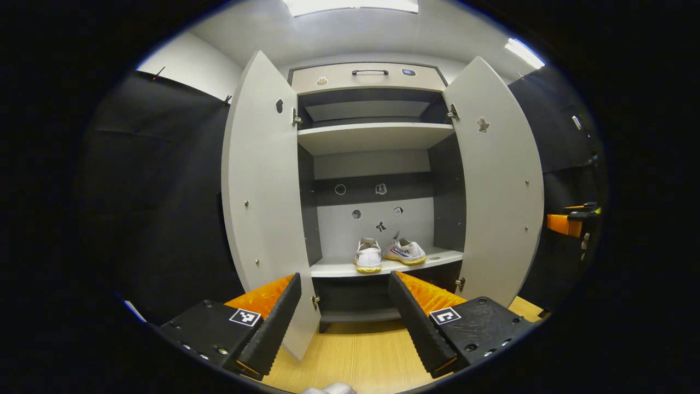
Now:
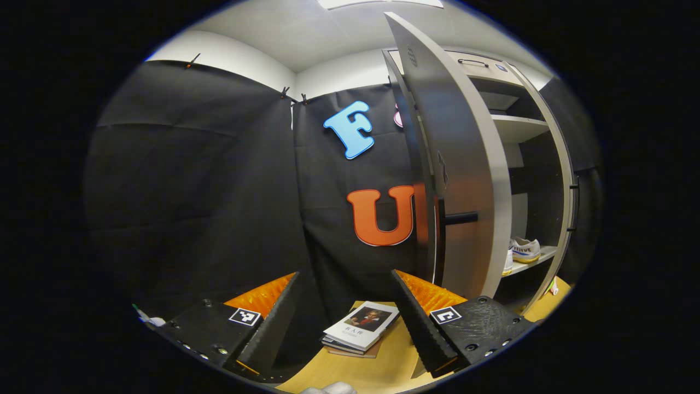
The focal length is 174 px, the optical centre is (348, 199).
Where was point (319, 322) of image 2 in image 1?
hidden
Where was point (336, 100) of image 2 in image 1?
hidden
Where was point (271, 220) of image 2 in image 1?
[201, 214]
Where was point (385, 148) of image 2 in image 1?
hidden
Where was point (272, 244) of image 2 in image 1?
[202, 235]
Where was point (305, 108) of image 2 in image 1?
hidden
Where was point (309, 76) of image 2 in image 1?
hidden
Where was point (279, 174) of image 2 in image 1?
[210, 175]
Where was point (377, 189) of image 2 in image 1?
hidden
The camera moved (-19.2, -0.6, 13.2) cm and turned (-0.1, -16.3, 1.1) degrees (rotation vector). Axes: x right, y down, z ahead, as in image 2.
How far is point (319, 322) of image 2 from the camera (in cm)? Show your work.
Same point in image 1: hidden, so can't triangulate
Estimated depth: about 79.8 cm
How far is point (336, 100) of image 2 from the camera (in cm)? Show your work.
Same point in image 1: hidden, so can't triangulate
Estimated depth: about 86.1 cm
